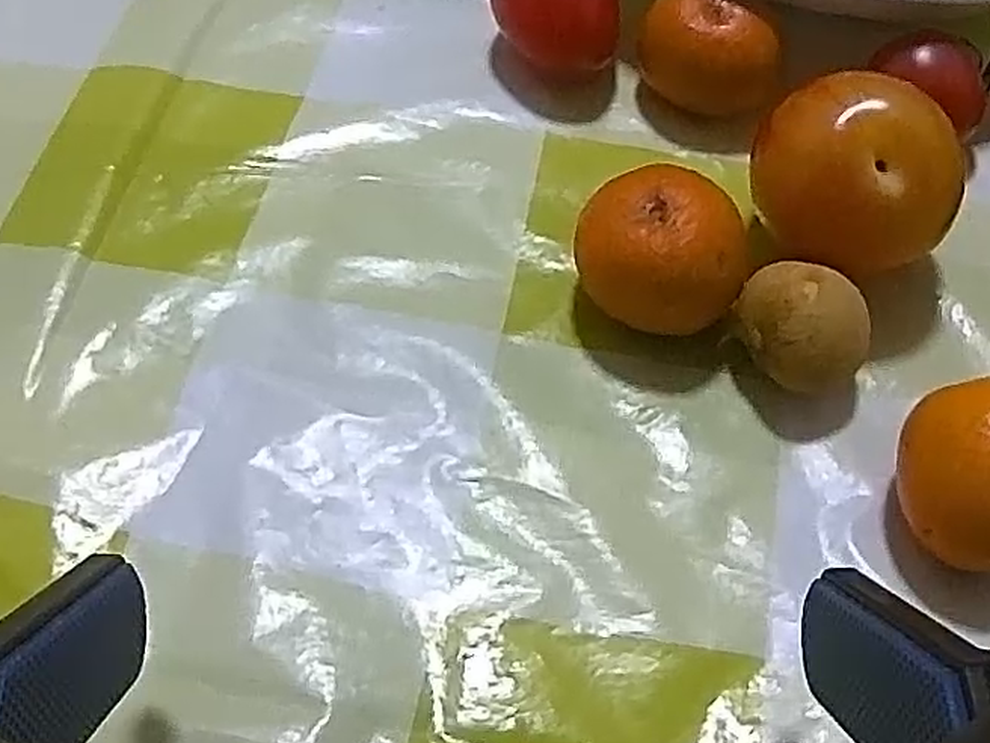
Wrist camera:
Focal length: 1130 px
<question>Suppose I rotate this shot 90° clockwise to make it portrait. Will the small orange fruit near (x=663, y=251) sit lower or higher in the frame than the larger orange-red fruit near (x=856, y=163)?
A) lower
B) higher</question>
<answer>B</answer>
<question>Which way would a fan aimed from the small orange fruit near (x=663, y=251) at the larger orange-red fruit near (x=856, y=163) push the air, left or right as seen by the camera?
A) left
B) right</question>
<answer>B</answer>
